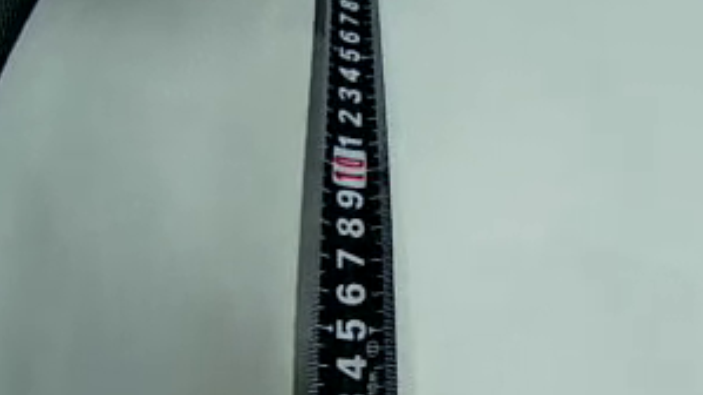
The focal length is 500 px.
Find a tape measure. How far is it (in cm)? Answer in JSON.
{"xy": [346, 375], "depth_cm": 12.8}
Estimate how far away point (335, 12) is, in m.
0.18
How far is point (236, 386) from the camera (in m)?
0.14
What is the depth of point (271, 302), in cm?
14.6
